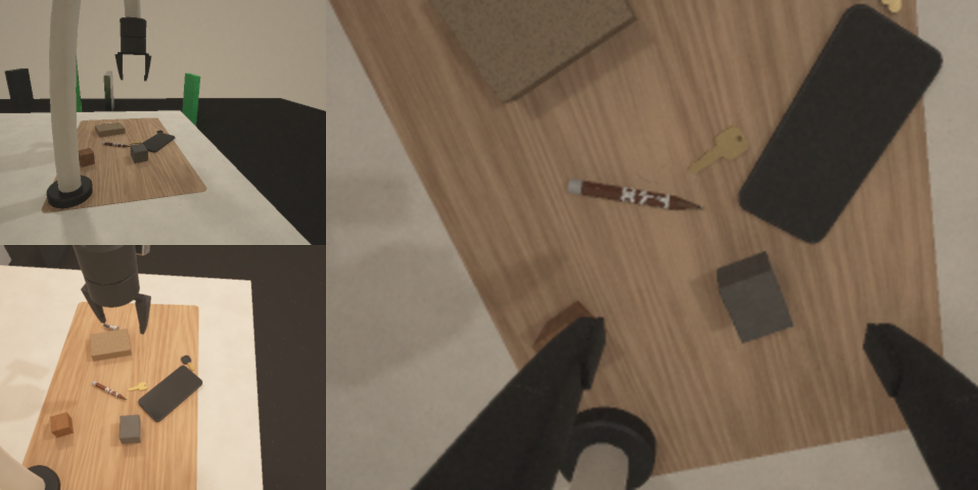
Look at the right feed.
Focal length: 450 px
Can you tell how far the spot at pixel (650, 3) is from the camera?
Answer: 27.9 cm
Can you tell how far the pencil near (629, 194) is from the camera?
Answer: 32.0 cm
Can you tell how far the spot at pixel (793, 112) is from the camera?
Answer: 28.6 cm
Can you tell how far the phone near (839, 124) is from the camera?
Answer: 28.6 cm
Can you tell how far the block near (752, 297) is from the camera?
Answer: 31.3 cm
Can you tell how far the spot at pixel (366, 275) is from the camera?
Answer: 38.3 cm
